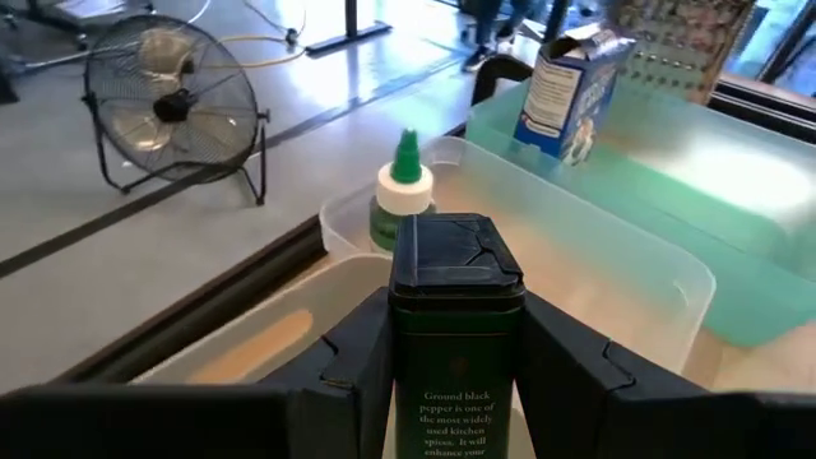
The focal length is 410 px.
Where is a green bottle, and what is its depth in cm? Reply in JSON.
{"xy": [403, 196], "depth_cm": 19.6}
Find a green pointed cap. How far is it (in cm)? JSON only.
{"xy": [406, 167], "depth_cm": 19.4}
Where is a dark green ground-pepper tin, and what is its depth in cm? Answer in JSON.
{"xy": [457, 284], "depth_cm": 8.7}
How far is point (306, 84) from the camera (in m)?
2.334
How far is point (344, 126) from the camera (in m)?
2.048
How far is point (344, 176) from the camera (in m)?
1.748
